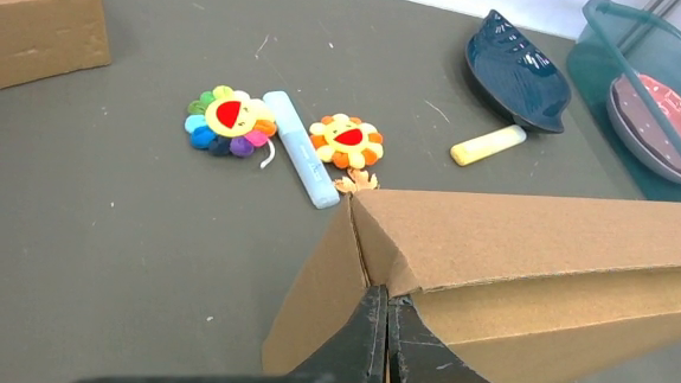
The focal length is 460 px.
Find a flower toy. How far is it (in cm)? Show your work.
Position in the image: (227, 122)
Endpoints: (188, 112), (273, 135)
Apparent span = sqrt((273 - 188)^2 + (135 - 112)^2) = 88 px
Actual span: about 7.0 cm
Distance = focal length * actual span / apparent span = 460 * 7.0 / 88 = 36.6 cm
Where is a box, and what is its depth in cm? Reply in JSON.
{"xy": [546, 291], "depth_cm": 19.3}
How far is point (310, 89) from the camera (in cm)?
45.5
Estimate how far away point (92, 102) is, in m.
0.353
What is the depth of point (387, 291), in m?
0.138
